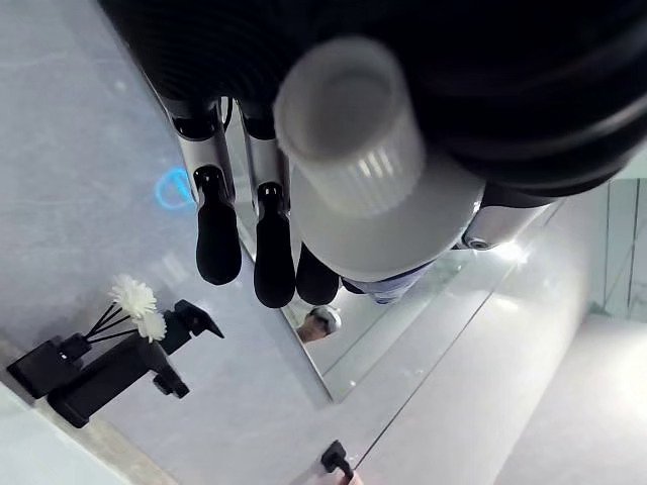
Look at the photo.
depth of the spot at (215, 148)
Options: 12.0cm | 5.9cm
Answer: 12.0cm
what depth is the spot at (500, 325) at
Options: 26.1cm | 98.1cm | 190.2cm | 50.6cm
Answer: 98.1cm
i need the depth for the spot at (536, 431)
Options: 46.5cm | 98.8cm
Answer: 98.8cm
What's the camera's distance to the spot at (444, 218)?
Options: 14.3cm | 6.2cm | 9.4cm
Answer: 6.2cm
